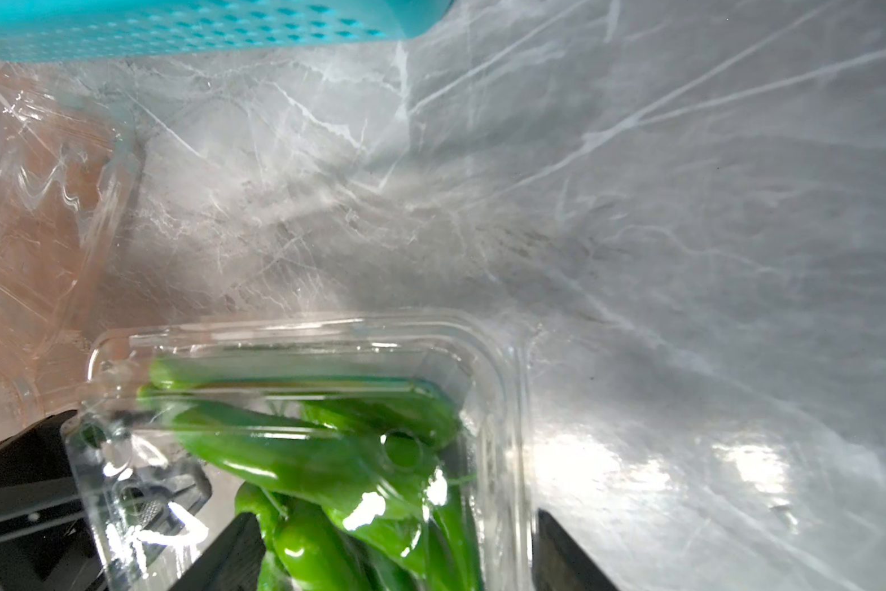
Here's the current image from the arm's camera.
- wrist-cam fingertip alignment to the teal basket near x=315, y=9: 0.021m left, 0.111m up
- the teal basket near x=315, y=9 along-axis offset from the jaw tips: 0.060m
